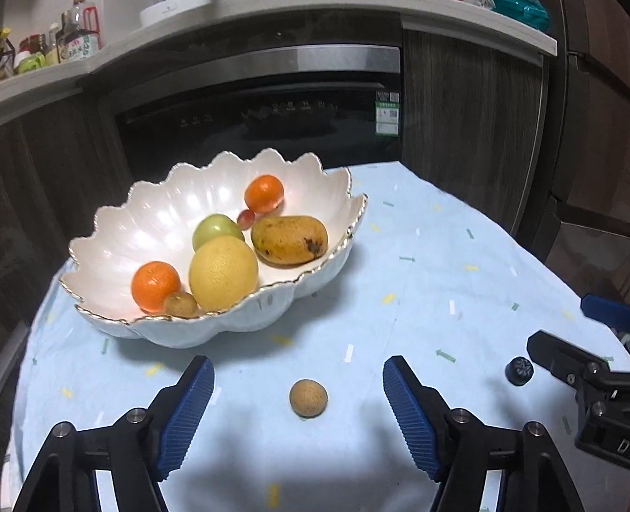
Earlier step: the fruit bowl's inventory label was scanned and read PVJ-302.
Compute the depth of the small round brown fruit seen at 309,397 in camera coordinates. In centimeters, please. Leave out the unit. 14.5
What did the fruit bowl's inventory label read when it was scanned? PVJ-302
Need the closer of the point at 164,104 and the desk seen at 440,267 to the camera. desk seen at 440,267
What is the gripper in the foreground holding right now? Nothing, its jaws are open
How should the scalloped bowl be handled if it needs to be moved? Gently, keeping it level
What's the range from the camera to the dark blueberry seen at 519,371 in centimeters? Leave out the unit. 14.7
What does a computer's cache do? It keeps frequently used data close at hand so it can be accessed faster.
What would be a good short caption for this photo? Fruit bowl on a kitchen table
